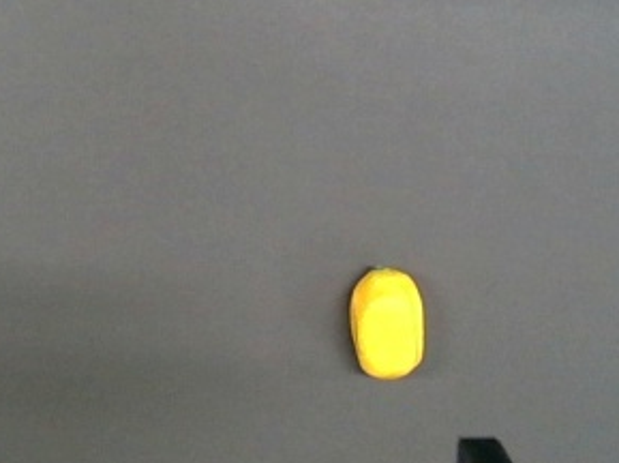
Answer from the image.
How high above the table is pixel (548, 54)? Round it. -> It's 0 centimetres up.
